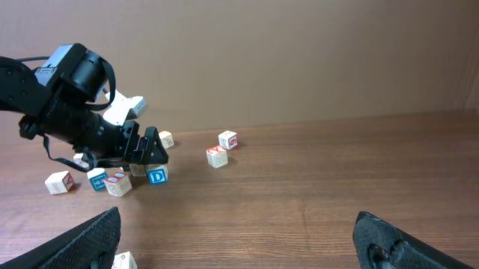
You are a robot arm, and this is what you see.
Q1. hmm, the blue-marked cube @ (97, 175)... left of my hand or right?
A1. left

Q2. Do you know how far the fingertips are from the pale block @ (217, 155)? (Unit: centimetres) Just the number.
A2. 37.2

Q3. How far does the arm still need to advance before the fingertips are even with the blue-marked cube @ (97, 175)? (Unit: centimetres) Just the number.
A3. 29.5

